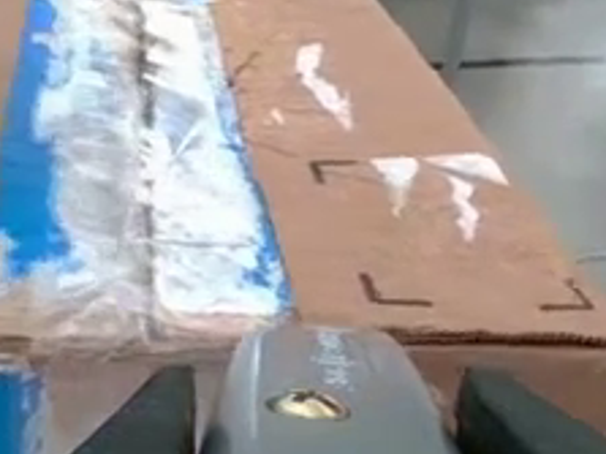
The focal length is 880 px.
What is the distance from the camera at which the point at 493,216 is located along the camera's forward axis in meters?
0.205

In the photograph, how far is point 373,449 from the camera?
0.083 metres

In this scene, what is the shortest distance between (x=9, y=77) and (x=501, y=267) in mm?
138

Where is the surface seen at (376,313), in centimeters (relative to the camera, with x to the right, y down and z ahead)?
(1.3, 1.6, 16.7)

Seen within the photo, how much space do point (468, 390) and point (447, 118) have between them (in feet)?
0.511

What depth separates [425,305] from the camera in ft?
0.562

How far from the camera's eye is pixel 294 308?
0.164 metres

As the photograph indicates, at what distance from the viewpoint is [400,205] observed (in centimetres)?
20.3

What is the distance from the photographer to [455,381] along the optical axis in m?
0.168

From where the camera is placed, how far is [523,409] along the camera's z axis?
9.3cm

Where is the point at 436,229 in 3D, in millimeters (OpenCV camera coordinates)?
(29, 1, 195)

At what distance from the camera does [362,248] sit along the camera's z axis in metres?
0.185

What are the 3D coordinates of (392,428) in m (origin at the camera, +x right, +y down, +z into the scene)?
(0.009, 0.020, 0.087)

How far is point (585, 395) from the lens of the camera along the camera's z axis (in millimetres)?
174

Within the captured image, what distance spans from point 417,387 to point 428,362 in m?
0.069

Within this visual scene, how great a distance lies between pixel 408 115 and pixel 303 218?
0.065 meters
